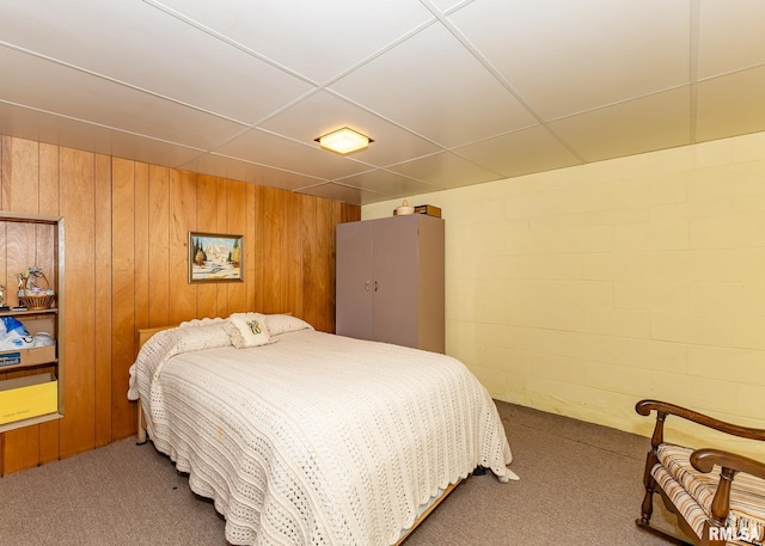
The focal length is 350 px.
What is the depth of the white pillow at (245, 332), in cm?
293.2
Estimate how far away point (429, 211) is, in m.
3.91
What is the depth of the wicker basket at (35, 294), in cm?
249.0
